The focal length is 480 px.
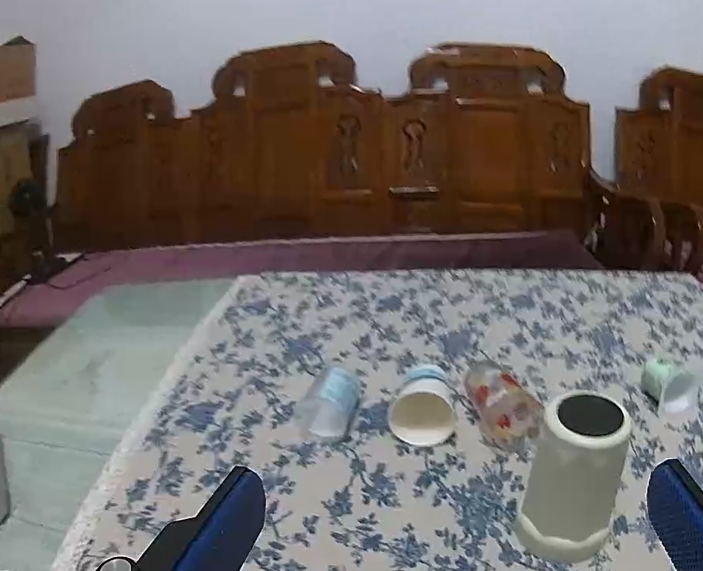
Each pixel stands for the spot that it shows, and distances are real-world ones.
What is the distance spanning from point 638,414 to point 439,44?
1385 millimetres

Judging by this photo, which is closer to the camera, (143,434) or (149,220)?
(143,434)

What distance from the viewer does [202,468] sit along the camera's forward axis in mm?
488

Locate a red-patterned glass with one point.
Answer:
[502,408]

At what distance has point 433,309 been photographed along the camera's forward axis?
791mm

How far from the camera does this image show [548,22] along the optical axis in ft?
4.473

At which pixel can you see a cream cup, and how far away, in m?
[576,478], 0.293 m

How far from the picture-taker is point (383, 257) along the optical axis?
1.381 meters

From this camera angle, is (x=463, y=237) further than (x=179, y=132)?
No

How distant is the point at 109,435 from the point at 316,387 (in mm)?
304

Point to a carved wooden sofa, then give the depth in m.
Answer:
(335, 171), 1.594 m

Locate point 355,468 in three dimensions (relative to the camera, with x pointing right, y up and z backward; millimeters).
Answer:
(0, -189, -471)

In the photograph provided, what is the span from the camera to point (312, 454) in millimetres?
498

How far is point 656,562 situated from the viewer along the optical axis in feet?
0.978

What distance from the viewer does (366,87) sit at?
5.104ft

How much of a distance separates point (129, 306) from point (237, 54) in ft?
3.529

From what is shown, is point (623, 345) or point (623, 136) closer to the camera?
point (623, 345)

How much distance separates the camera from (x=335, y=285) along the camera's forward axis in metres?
0.920

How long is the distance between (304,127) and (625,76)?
1.140 m

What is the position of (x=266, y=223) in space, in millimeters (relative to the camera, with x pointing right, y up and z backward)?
(-303, 220, -1659)
